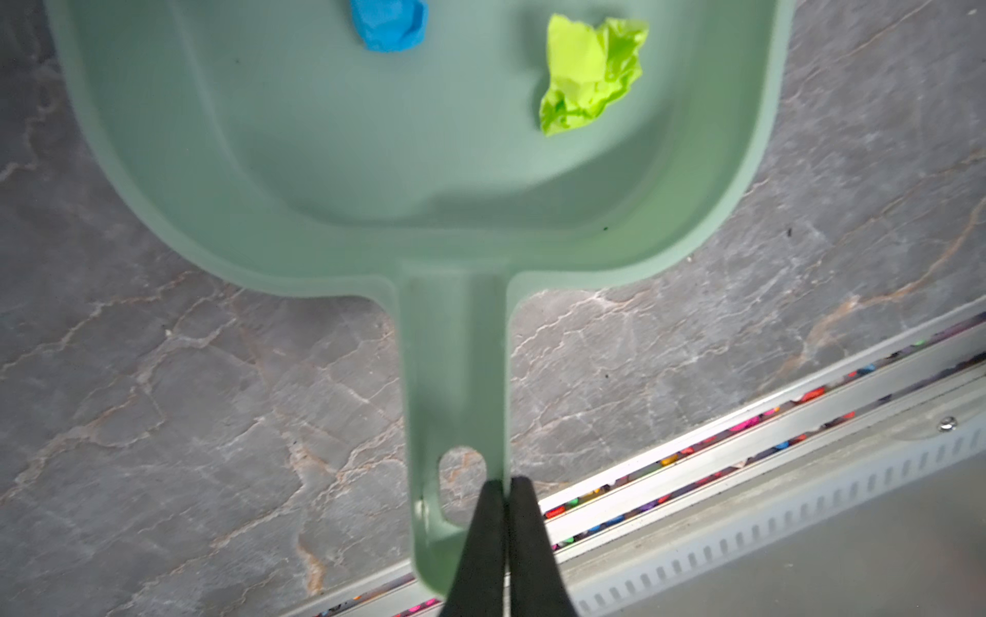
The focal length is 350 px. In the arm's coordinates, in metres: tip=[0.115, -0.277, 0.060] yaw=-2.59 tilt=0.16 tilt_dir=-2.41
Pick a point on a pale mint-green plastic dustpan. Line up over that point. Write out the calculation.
Pale mint-green plastic dustpan: pixel (326, 168)
Where the gripper would land: (475, 379)
Offset right in the picture ≈ -0.041 m
Offset up in the picture ≈ 0.077 m
Picture right, in the arm's axes = (cos(yaw), sin(yaw)) = (cos(-2.59), sin(-2.59)) = (-0.852, -0.524)
Picture up, in the arm's axes = (-sin(yaw), cos(yaw)) = (0.524, -0.852)
Move = offset right × picture right + offset up × picture up = -0.041 × (-0.852, -0.524) + 0.077 × (0.524, -0.852) = (0.075, -0.044) m
Goal = tip + move = (0.115, -0.277) + (0.075, -0.044) = (0.190, -0.321) m
Distance to move = √(0.075² + (-0.044)²) = 0.087 m
Lined up before the move (within 0.02 m)? 0.087 ≥ 0.02, so no
